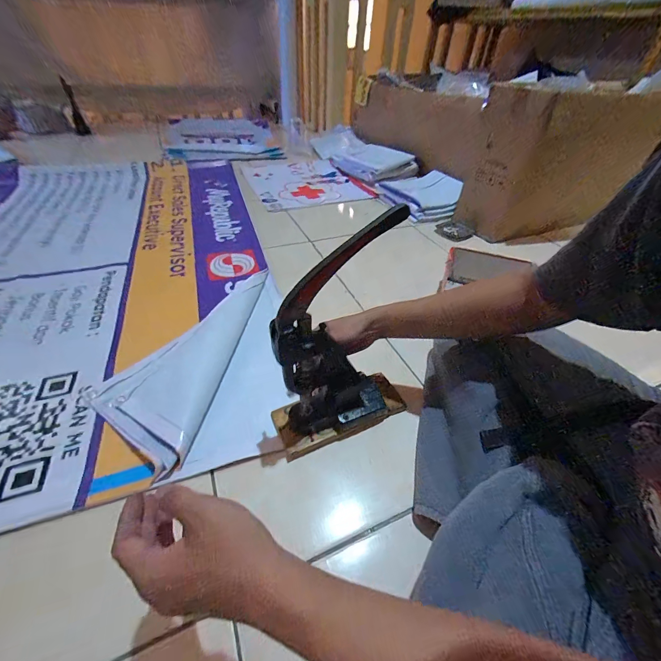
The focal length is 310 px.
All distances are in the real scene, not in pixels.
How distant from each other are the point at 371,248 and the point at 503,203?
49.5 cm

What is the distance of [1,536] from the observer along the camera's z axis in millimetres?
395

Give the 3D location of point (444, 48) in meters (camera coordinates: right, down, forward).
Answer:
(0.715, -1.762, 1.945)

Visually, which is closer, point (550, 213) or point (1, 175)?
point (550, 213)

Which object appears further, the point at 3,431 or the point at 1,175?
the point at 1,175

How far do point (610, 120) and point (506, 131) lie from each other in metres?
0.294

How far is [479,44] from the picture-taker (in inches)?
75.98

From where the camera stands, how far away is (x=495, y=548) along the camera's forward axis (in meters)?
0.325

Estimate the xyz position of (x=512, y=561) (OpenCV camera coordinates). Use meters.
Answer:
(0.181, 0.230, 0.309)

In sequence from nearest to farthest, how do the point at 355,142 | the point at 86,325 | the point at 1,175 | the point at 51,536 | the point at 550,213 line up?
the point at 51,536 < the point at 86,325 < the point at 550,213 < the point at 1,175 < the point at 355,142

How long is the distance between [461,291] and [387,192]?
3.497 ft

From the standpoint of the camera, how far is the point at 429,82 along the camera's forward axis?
1.479 metres

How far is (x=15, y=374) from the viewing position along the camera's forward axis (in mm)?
593

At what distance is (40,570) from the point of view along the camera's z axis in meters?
0.380

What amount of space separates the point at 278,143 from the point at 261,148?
4.11 inches

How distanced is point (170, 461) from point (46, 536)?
0.530 feet

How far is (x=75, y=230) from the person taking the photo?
104.3cm

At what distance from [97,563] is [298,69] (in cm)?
228.7

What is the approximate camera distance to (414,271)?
1185 millimetres

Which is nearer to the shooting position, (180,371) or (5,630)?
(5,630)

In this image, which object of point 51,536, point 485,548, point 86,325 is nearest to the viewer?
point 485,548

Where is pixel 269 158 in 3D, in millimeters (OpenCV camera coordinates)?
(-330, -925, 1667)

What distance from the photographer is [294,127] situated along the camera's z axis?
1.943 m
